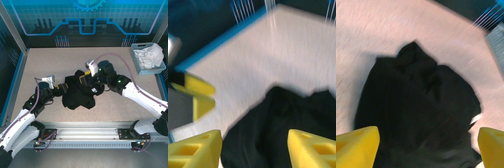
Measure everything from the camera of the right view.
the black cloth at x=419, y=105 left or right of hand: Left.
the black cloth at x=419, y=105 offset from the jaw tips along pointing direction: 4 in.
